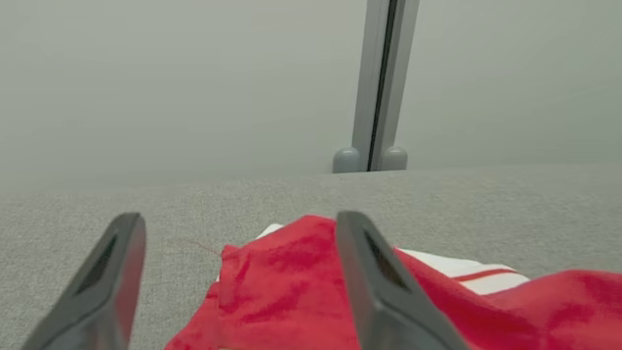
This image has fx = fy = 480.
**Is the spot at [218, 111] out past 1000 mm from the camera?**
No.

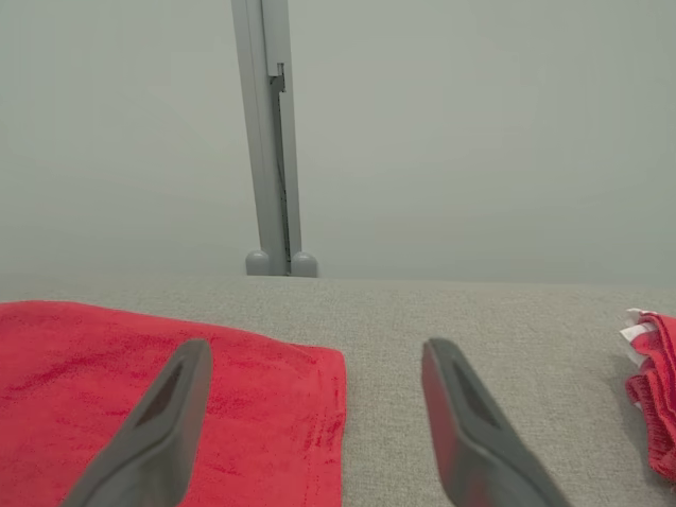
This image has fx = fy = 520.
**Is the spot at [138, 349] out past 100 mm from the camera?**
Yes.

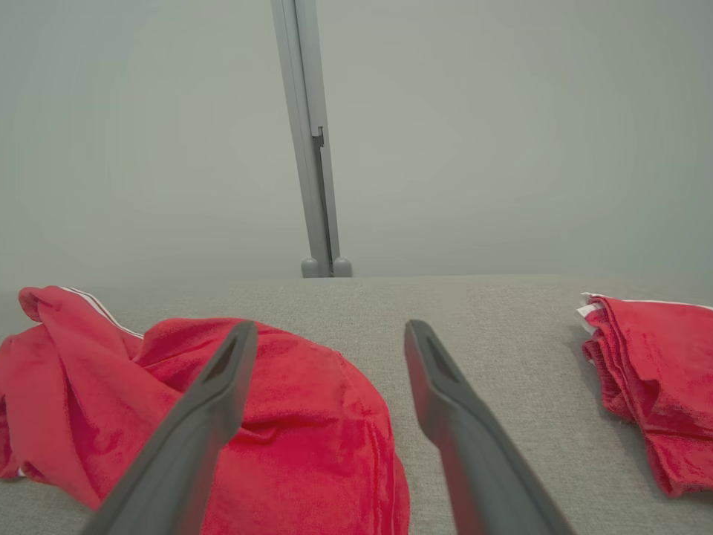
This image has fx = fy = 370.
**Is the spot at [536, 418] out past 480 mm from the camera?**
No.

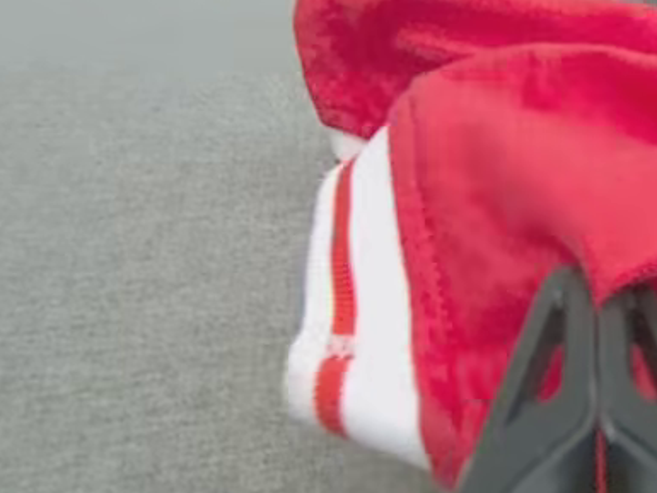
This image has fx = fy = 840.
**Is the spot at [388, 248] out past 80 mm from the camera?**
Yes.

